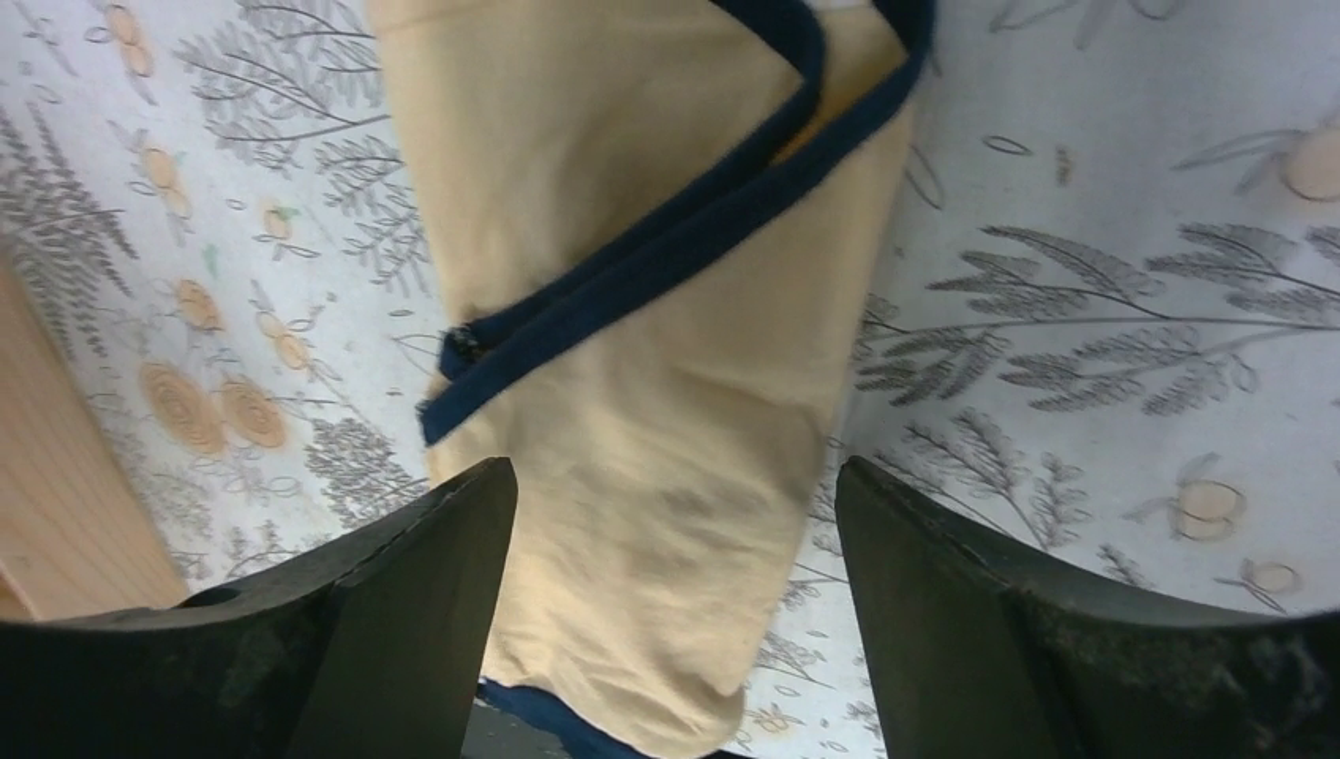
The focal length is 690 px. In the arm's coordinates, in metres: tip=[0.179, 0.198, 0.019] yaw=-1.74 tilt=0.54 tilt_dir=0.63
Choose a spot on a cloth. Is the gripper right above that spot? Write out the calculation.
Cloth: pixel (658, 434)
Where the gripper would land: (672, 471)
Gap right in the picture ≈ 0.001 m
Gap up in the picture ≈ 0.013 m
Picture right, in the arm's axes = (cos(yaw), sin(yaw)) = (cos(-1.74), sin(-1.74)) = (-0.168, -0.986)
Picture up, in the arm's axes = (-sin(yaw), cos(yaw)) = (0.986, -0.168)
Move = gap right · picture right + gap up · picture up = 0.001 · (-0.168, -0.986) + 0.013 · (0.986, -0.168) = (0.013, -0.003) m
Target = tip + move = (0.179, 0.198) + (0.013, -0.003) = (0.192, 0.195) m
Distance to move = √(0.013² + (-0.003)²) = 0.013 m
Lined up (within 0.02 m)? 0.013 < 0.02, so yes
